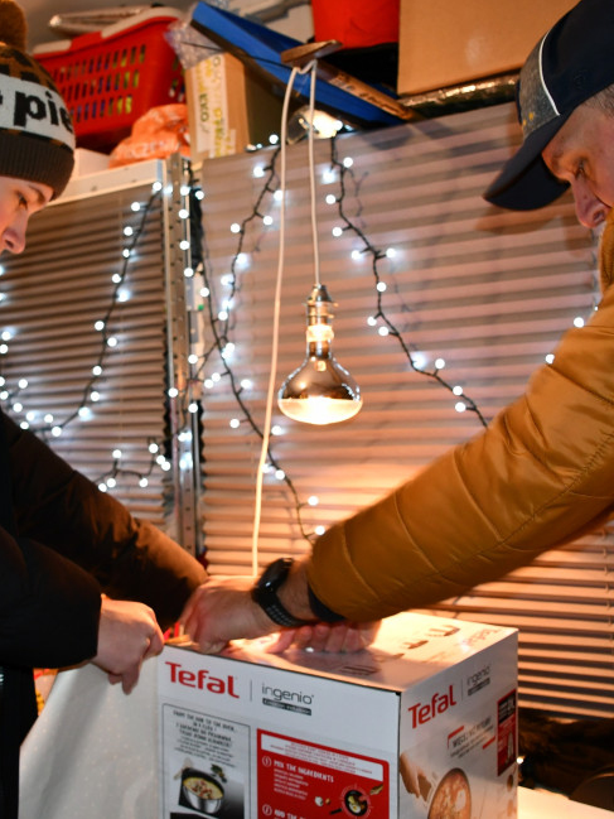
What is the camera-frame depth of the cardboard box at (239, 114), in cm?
244.3
